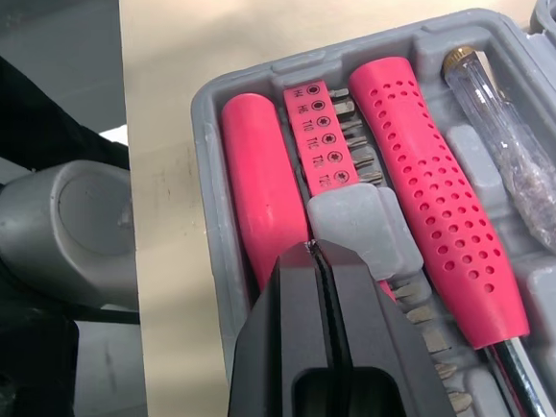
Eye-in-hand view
Quick one: depth of the spot at pixel (65, 269)? [cm] Number only.
22

Give me the range from the camera to the spot at pixel (373, 348). [cm] Number only.
6

What's the camera's distance to the spot at pixel (432, 116)? [cm] Number only.
14

